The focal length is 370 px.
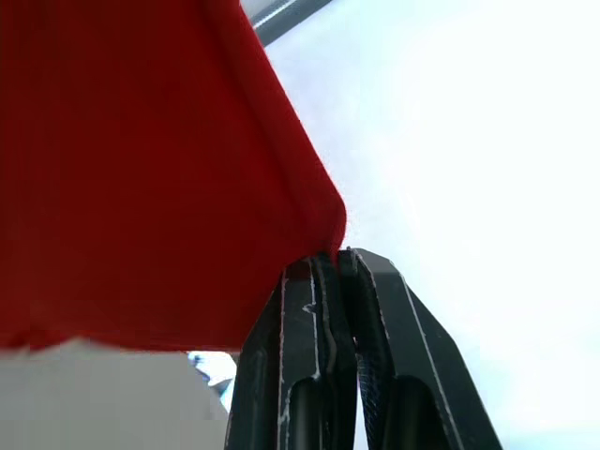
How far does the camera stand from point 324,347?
64 mm

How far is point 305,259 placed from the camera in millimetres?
85

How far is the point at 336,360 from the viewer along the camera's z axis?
0.063 meters

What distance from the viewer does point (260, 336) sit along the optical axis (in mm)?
67

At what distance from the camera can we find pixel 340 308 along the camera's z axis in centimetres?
7.2

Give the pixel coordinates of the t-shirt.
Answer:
[142, 179]

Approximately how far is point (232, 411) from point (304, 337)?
16 mm

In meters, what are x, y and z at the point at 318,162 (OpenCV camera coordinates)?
(0.004, -0.014, 0.087)

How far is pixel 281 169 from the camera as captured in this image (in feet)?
0.299

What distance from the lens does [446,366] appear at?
0.201 feet

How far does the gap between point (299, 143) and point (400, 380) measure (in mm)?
54

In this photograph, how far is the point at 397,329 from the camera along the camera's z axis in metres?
0.065

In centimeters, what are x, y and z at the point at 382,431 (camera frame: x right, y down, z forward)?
(1.4, 3.5, 6.1)
